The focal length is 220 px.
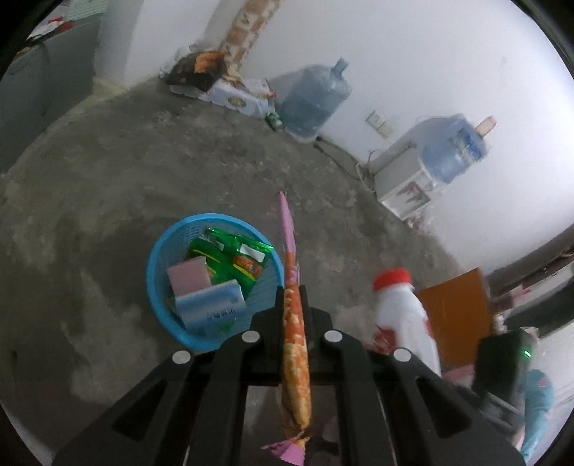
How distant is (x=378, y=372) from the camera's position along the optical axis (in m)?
0.063

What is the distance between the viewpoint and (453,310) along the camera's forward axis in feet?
2.401

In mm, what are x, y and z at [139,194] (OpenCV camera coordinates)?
(-446, -139, 543)

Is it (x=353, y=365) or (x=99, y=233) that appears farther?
(x=99, y=233)

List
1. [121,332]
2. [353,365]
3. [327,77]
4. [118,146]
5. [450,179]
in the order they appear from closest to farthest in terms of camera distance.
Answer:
[353,365]
[121,332]
[118,146]
[327,77]
[450,179]

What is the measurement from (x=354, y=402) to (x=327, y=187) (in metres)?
1.037

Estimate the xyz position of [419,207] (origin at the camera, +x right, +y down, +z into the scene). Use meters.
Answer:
(0.852, -0.216, 1.226)

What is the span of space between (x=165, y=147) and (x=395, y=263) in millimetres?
1191

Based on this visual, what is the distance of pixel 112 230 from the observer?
1.512 ft

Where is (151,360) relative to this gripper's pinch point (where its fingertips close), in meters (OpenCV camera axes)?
(-0.323, 0.248, 0.260)

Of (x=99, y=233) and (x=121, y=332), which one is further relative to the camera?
(x=99, y=233)

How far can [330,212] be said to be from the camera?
0.955 meters

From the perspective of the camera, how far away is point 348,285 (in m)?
0.820

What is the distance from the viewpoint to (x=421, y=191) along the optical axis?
1122 millimetres

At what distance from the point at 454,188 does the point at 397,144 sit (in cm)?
53.7

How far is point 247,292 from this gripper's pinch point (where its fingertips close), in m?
0.323

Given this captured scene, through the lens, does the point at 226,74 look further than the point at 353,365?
Yes

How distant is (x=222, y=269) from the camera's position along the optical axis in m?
0.434

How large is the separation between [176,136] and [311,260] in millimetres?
703

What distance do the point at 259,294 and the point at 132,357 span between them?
1.177 feet

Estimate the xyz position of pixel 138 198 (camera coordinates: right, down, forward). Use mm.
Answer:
(-446, -128, 538)

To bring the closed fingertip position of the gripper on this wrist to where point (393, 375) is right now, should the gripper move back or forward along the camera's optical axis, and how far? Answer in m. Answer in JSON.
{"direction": "back", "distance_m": 0.073}

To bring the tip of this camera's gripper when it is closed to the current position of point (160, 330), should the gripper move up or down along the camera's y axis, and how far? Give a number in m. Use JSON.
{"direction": "down", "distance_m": 0.183}

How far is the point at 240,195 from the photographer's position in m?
0.736

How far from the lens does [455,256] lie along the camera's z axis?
5.608 feet

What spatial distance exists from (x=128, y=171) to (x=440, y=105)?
1.539 m

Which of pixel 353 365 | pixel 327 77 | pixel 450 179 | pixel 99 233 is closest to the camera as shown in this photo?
pixel 353 365
